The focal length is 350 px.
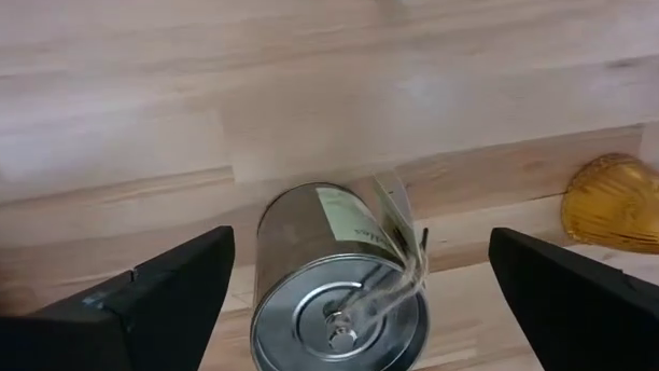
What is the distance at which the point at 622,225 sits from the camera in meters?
0.226

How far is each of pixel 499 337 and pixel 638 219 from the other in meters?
0.140

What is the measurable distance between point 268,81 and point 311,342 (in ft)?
0.454

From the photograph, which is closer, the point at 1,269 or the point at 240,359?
the point at 1,269

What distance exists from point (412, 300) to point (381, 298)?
0.047ft

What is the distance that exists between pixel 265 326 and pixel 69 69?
16.8 cm

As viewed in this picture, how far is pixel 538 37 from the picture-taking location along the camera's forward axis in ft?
0.694

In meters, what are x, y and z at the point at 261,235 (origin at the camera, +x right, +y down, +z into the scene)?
(-0.040, 0.029, 0.203)

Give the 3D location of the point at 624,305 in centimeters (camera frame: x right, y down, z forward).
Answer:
(5.2, 2.1, 6.1)

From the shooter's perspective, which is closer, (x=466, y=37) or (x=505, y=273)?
(x=505, y=273)

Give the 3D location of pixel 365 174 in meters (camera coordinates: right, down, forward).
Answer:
(0.023, -0.007, 0.226)

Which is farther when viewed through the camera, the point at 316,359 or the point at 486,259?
the point at 486,259

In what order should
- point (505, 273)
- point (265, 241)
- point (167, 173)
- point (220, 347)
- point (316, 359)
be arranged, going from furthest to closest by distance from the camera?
1. point (220, 347)
2. point (167, 173)
3. point (265, 241)
4. point (316, 359)
5. point (505, 273)

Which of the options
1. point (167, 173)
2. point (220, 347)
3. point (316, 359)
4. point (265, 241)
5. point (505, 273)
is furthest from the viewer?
point (220, 347)

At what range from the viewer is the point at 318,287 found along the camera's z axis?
138 mm

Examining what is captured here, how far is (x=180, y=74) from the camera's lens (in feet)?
0.626

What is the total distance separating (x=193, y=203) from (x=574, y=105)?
256 millimetres

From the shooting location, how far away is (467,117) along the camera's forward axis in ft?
0.730

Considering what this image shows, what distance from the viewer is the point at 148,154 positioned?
0.665 ft

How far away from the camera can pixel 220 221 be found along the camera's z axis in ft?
0.732

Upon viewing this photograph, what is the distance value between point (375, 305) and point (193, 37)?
0.164 metres

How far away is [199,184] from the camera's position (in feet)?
0.700

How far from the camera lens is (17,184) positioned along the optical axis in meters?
0.198
